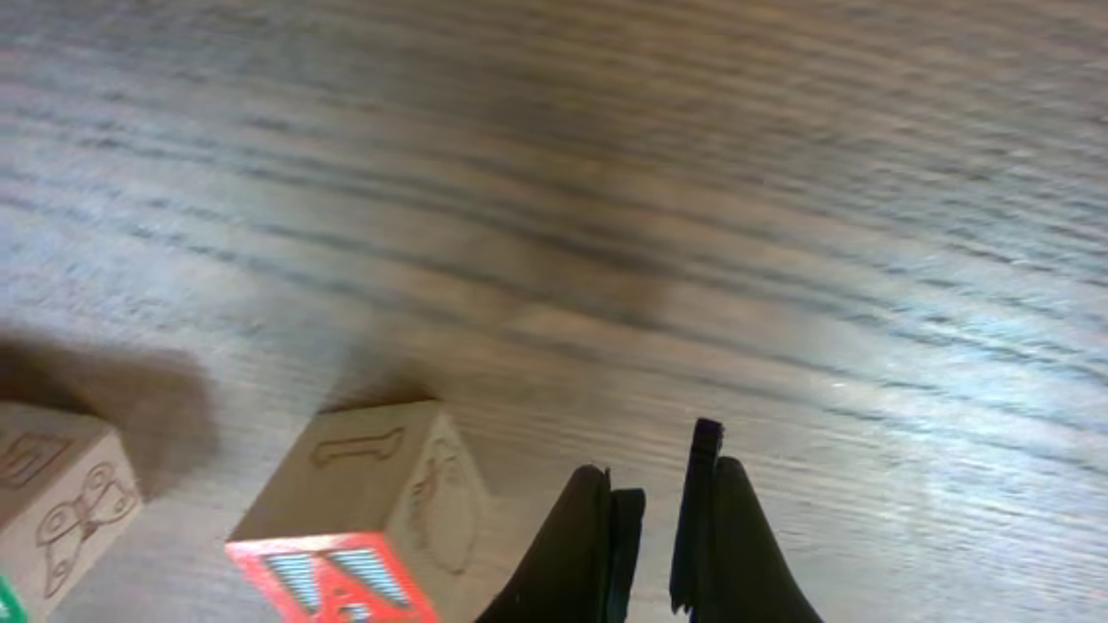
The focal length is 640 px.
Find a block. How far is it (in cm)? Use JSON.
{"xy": [355, 535], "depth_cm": 10.4}
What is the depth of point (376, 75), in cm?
9.2
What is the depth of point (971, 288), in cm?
10.1
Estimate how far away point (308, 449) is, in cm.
12.2
